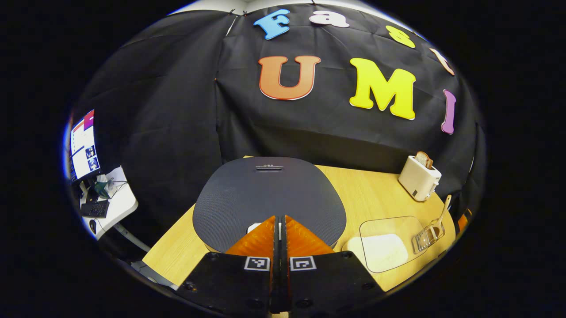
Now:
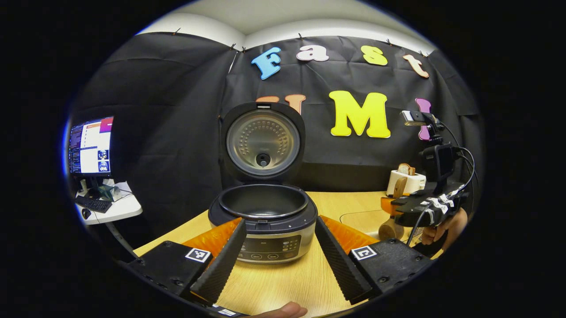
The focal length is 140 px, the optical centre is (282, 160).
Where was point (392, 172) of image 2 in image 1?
[409, 158]
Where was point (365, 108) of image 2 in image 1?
[392, 83]
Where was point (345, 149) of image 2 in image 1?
[363, 123]
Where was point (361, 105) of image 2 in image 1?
[387, 78]
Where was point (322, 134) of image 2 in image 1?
[339, 102]
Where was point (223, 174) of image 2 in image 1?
[222, 141]
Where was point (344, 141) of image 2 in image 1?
[363, 115]
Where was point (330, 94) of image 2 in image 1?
[352, 61]
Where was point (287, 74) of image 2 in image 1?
[298, 35]
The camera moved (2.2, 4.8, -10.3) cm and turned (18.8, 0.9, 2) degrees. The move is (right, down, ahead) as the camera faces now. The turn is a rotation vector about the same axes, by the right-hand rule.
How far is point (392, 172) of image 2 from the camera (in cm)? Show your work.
Same point in image 1: (409, 158)
Lens distortion: too large to triangulate
Depth ≈ 53.6 cm
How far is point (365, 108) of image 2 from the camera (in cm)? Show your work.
Same point in image 1: (392, 83)
Lens distortion: too large to triangulate
Depth ≈ 58.7 cm
